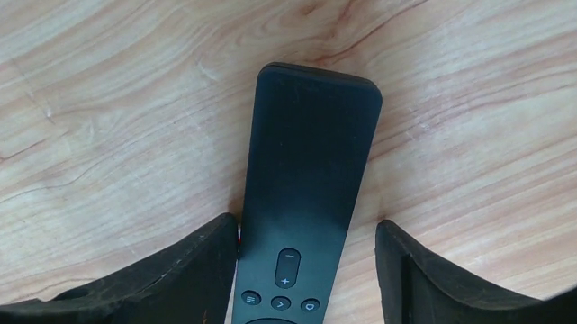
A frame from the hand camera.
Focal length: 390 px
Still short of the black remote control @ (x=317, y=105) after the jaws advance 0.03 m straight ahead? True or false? false
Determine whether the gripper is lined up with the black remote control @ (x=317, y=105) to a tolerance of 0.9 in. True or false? false
